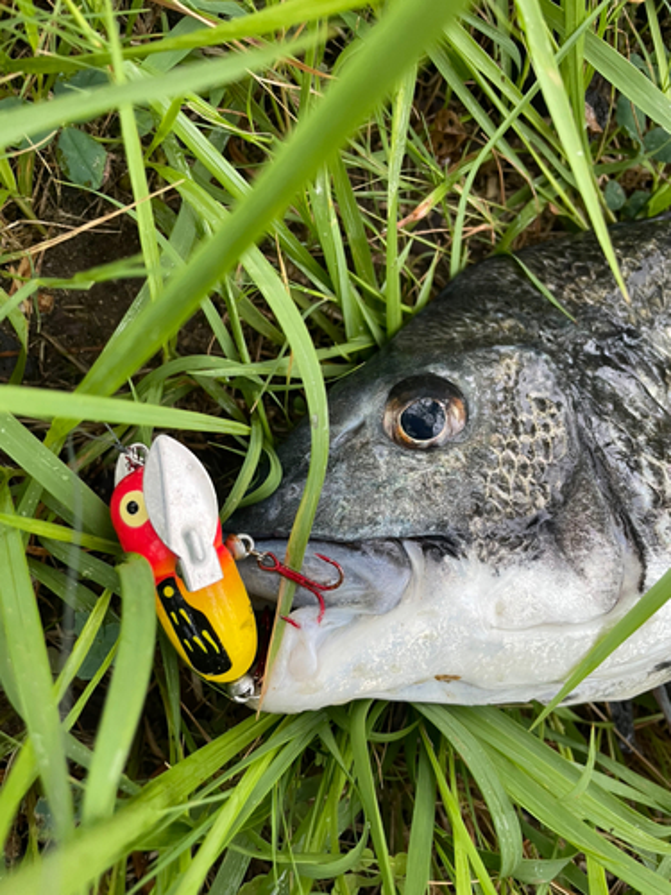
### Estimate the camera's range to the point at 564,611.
roughly 22.5 centimetres

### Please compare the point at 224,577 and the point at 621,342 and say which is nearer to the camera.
the point at 224,577

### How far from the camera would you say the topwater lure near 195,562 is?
roughly 20.8 centimetres

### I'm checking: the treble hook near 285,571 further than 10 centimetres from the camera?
yes

